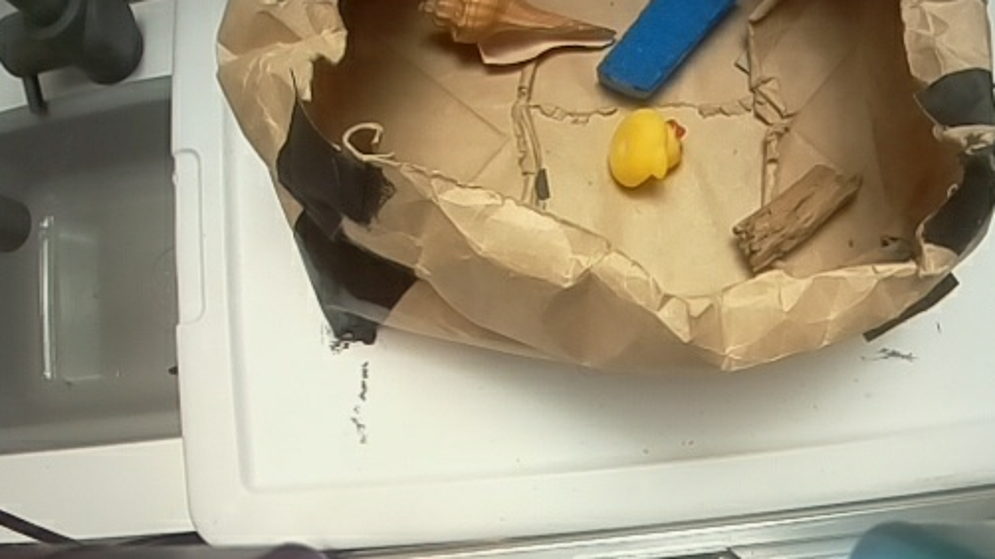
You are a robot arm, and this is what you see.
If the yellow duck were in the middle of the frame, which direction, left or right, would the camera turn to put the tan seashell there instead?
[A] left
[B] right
[A] left
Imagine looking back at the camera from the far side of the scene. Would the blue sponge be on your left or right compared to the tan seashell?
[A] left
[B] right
[A] left
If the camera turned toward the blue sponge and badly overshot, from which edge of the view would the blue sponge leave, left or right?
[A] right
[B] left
[B] left
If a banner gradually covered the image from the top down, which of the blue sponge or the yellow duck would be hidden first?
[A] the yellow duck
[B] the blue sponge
[B] the blue sponge
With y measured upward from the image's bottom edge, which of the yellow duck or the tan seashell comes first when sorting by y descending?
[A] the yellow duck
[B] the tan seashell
[B] the tan seashell
